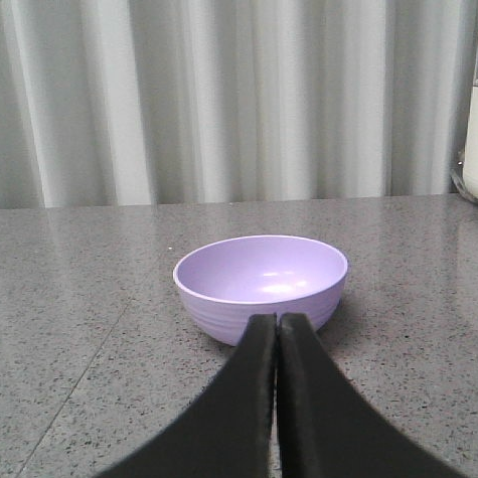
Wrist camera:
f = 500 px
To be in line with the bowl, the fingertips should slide 3.6 centimetres left.
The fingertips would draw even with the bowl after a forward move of 28.2 centimetres.
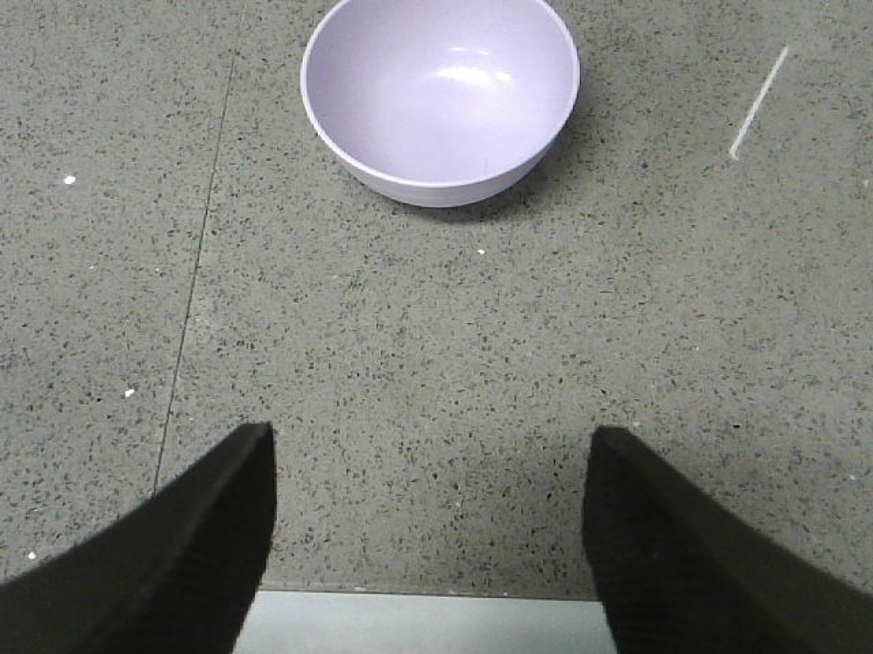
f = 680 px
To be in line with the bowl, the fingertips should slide 0.5 centimetres right.
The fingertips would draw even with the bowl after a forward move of 28.9 centimetres.
